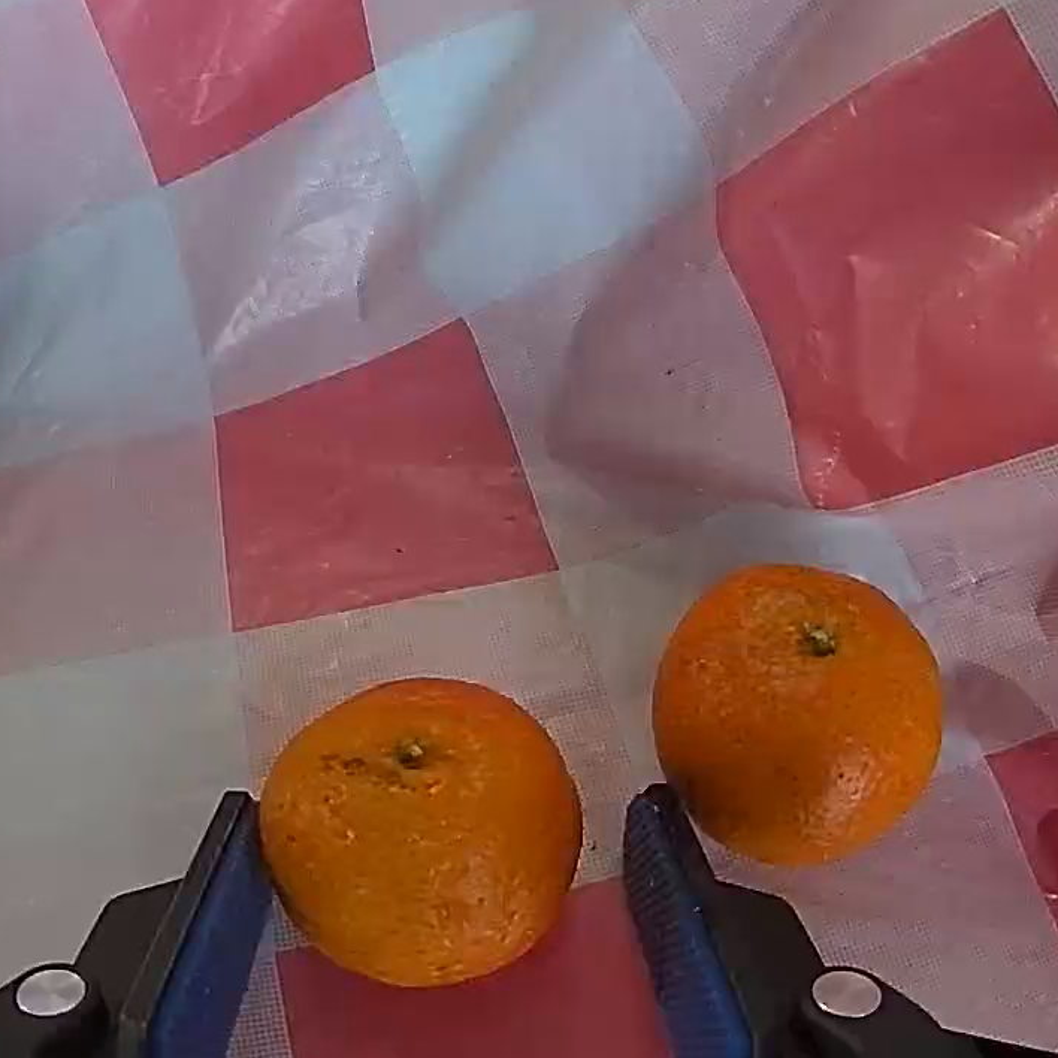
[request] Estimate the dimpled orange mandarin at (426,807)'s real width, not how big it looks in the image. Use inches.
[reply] 1.4 in
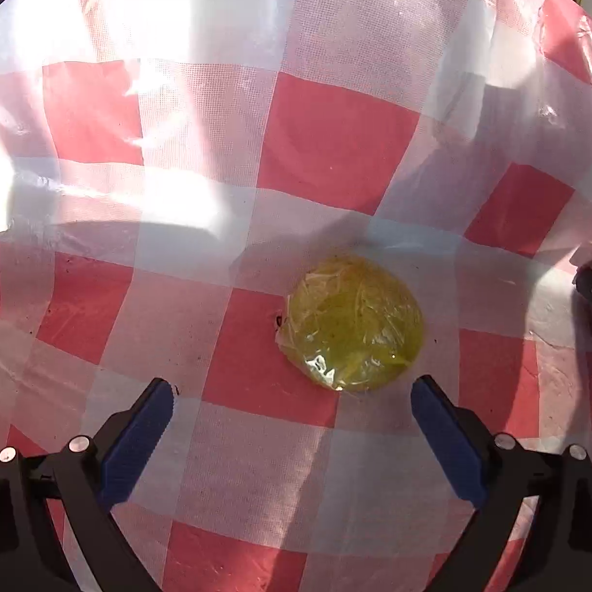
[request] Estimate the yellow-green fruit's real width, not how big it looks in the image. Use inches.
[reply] 2.1 in
